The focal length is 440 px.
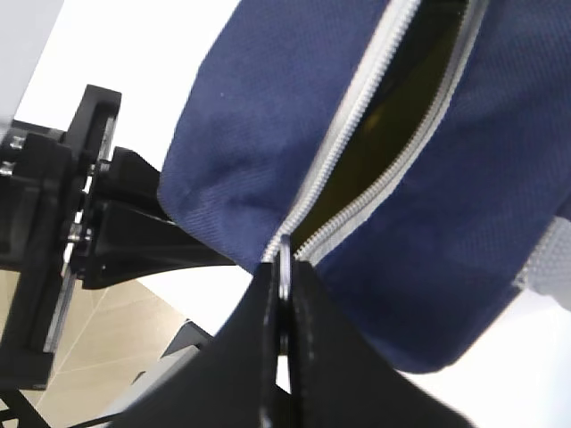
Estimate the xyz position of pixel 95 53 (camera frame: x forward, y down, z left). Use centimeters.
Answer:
(43.4, -14.2, 18.9)

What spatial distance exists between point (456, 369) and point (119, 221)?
252mm

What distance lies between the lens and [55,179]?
6.43 inches

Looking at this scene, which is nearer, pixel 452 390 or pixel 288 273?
pixel 288 273

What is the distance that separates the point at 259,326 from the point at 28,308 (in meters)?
0.12

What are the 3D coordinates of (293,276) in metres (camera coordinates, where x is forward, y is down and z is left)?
(0.105, 0.019, -0.002)

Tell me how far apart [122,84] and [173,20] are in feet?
0.25

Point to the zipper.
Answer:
[358,117]

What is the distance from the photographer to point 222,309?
35.3 centimetres

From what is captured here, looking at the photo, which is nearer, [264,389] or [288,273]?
[264,389]

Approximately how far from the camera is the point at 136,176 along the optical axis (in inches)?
7.57

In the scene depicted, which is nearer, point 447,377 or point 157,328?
point 447,377

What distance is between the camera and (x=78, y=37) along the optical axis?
0.44 m

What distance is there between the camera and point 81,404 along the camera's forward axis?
1206 mm

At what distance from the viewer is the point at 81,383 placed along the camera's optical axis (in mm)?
1214

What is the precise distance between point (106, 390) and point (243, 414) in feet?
4.34

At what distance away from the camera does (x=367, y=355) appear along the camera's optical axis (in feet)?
0.25

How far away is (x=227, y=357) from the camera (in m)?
0.07
